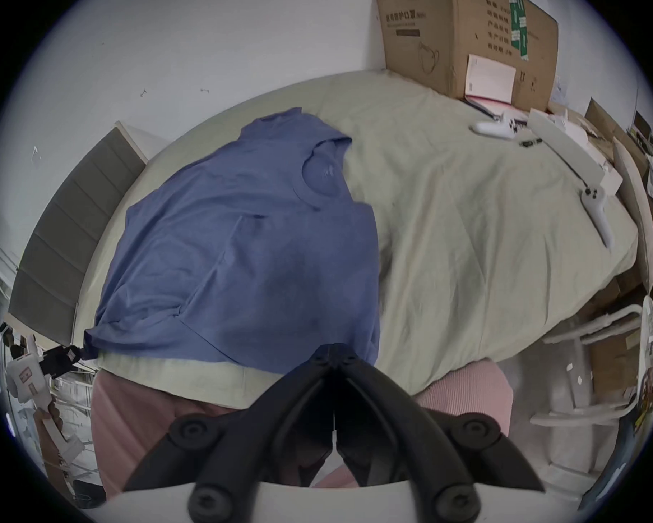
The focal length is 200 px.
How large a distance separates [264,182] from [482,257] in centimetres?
31.8

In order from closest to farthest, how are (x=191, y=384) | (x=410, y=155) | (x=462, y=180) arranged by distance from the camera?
(x=191, y=384) → (x=462, y=180) → (x=410, y=155)

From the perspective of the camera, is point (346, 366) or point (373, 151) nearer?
point (346, 366)

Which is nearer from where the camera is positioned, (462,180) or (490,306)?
(490,306)

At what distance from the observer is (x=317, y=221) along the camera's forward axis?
22.8 centimetres

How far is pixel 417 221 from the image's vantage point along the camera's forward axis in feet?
0.674

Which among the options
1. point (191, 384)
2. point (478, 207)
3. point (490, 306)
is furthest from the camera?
point (478, 207)

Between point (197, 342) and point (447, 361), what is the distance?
0.247 metres

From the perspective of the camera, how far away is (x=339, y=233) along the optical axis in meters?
0.212

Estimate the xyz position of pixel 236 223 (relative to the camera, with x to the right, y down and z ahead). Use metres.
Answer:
(-0.120, -0.050, 0.253)

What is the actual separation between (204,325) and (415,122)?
48.6 cm

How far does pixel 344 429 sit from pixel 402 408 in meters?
0.046

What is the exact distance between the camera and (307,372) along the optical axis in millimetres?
79

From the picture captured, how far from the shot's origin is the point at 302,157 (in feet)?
1.020

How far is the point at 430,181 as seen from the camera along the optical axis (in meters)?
0.232

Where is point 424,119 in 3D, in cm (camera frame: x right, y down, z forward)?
(20.2, -29.7, 32.6)

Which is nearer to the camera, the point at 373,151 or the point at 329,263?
the point at 329,263

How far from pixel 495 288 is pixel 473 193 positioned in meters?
0.131

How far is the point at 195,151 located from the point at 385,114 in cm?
58.7

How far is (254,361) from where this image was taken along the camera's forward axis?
169 mm

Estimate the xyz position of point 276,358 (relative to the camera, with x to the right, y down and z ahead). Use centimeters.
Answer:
(-4.6, 8.7, 16.7)

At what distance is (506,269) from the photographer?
6.14 inches

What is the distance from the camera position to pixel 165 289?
0.231 metres
